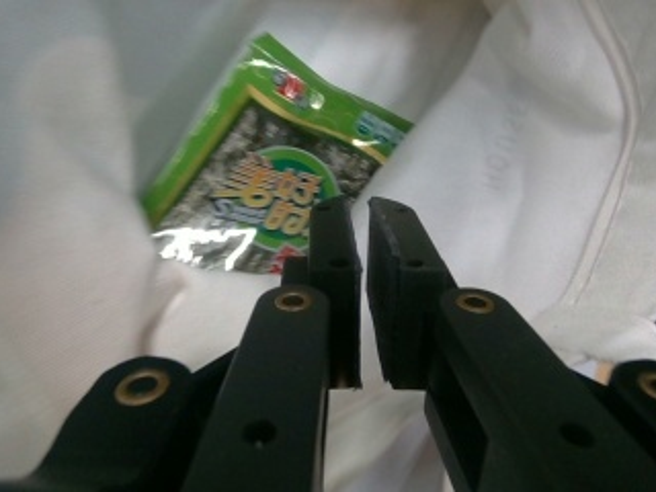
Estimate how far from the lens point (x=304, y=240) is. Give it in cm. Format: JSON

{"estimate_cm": 19.9}

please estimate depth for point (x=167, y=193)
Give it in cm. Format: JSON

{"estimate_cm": 19.3}

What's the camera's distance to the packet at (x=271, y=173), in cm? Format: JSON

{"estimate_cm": 20.5}

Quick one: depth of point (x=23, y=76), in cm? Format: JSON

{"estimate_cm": 12.6}

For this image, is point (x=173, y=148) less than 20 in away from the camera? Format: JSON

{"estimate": true}

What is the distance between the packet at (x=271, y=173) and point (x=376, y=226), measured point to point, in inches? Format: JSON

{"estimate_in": 4.4}

